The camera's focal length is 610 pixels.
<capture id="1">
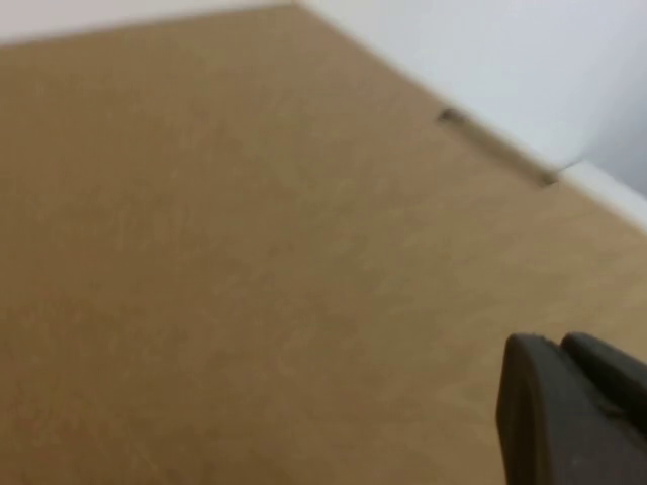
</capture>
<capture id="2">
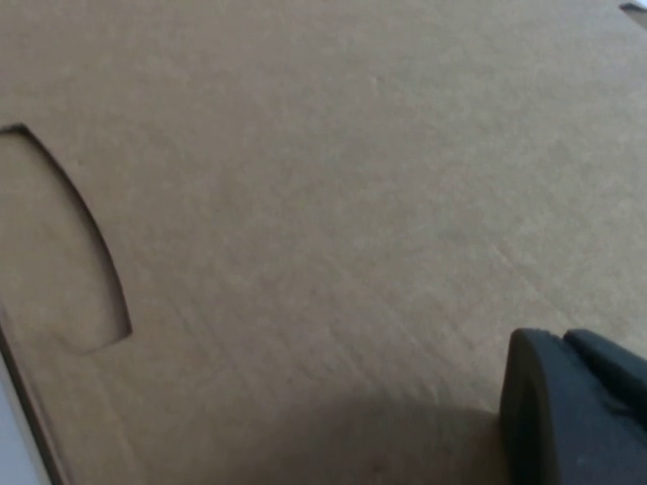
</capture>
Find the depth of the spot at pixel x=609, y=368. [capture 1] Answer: 0.098 m.
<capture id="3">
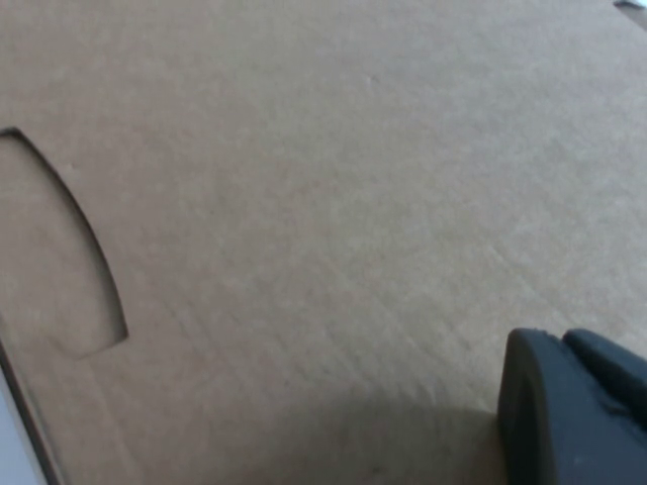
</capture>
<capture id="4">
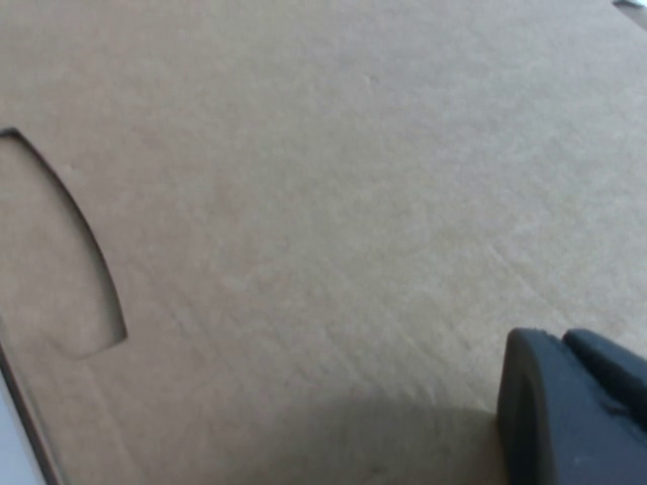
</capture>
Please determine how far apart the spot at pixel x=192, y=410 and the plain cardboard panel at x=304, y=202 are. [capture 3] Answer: 0.056 m.
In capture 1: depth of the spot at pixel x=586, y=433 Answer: 0.080 m.
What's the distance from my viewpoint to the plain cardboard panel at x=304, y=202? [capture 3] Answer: 0.147 m.
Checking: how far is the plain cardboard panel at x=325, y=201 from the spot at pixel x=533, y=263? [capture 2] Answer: 0.052 m.
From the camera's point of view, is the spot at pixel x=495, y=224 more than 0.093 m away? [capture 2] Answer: Yes.
